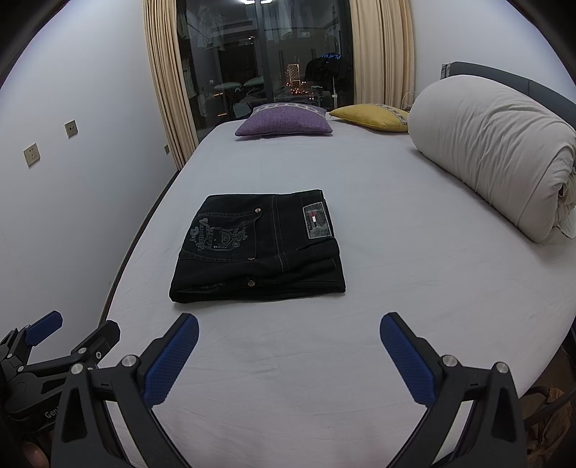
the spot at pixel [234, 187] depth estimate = 23 in
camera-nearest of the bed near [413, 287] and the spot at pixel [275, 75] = The bed near [413, 287]
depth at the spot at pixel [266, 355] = 10 in
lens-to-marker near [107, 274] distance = No marker visible
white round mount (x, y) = No white round mount in view
